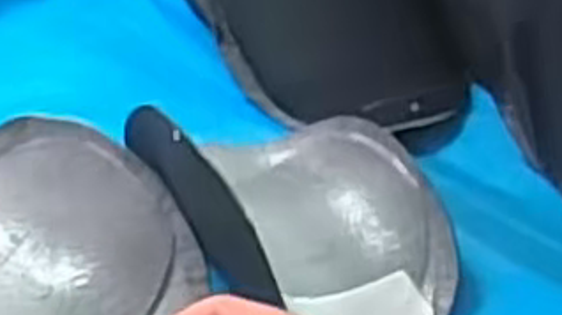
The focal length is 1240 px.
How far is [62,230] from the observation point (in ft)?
1.478

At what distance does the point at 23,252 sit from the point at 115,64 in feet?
0.447

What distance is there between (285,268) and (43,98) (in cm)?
16.1

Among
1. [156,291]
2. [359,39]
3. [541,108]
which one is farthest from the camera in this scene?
[359,39]

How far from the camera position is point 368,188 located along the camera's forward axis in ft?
1.525

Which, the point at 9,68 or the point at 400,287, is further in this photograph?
the point at 9,68

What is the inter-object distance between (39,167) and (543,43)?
0.629ft

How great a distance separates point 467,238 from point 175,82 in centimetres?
15.8

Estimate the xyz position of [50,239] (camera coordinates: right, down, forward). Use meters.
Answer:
(-0.084, 0.030, 0.450)

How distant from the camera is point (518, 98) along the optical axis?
0.486m

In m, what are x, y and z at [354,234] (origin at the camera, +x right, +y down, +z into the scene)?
(0.027, 0.028, 0.454)

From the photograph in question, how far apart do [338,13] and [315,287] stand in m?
0.154

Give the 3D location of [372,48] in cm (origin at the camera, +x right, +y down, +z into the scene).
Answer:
(4.0, -4.8, 54.7)

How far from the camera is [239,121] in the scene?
0.526 m

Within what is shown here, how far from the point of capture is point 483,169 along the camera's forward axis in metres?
0.501

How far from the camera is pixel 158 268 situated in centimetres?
43.3

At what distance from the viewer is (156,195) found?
43.2 cm

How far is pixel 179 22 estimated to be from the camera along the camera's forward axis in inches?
23.02

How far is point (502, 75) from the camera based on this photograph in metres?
0.491

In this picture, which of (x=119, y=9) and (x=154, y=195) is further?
(x=119, y=9)

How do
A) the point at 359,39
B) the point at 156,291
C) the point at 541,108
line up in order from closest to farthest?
the point at 156,291, the point at 541,108, the point at 359,39

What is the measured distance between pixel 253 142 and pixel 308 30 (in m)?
0.063

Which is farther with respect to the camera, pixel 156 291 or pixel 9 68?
pixel 9 68
